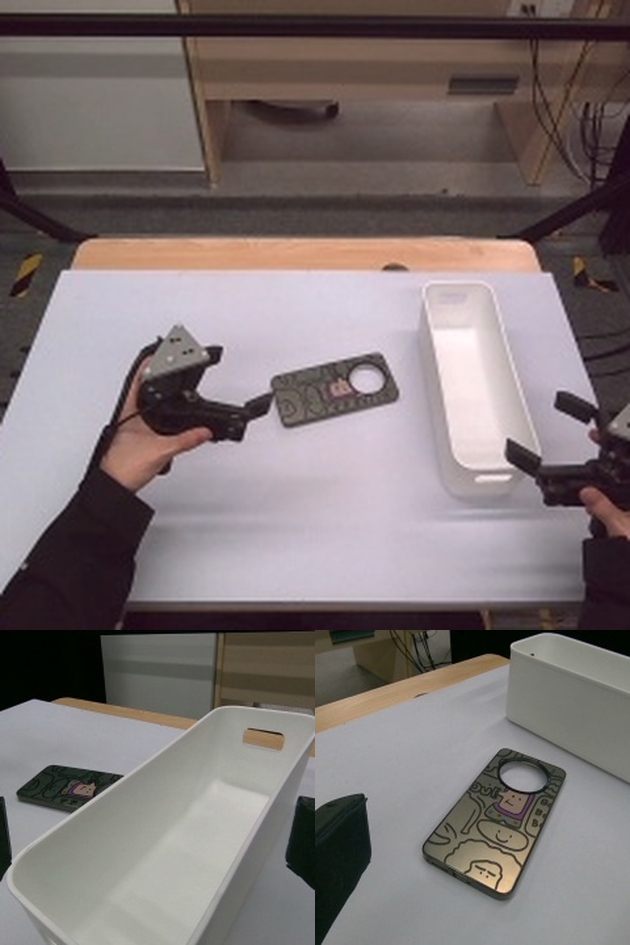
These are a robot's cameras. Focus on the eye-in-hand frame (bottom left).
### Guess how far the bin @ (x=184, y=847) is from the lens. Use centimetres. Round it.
approximately 27 centimetres

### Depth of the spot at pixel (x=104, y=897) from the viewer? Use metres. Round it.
approximately 0.22 metres

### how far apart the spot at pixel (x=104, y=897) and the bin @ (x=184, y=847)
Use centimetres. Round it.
approximately 9 centimetres

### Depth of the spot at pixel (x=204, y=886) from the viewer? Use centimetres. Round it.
approximately 24 centimetres

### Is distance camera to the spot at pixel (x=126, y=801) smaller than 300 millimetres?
yes

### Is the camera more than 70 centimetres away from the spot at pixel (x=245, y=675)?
yes

